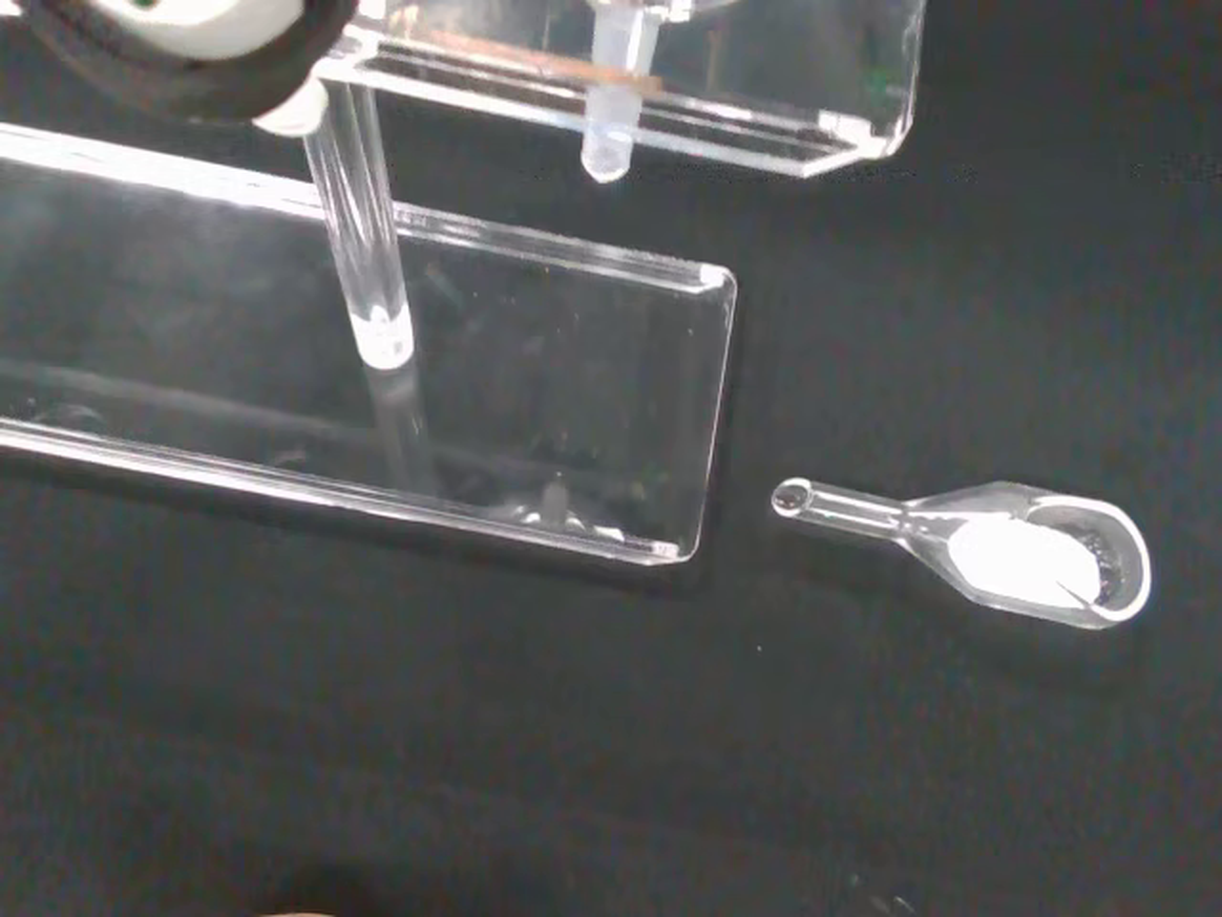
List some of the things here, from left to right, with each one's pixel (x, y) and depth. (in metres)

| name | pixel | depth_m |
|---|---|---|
| translucent plastic tube | [346, 153] | 0.240 |
| translucent plastic tube | [625, 37] | 0.169 |
| glass weighing funnel | [1020, 549] | 0.337 |

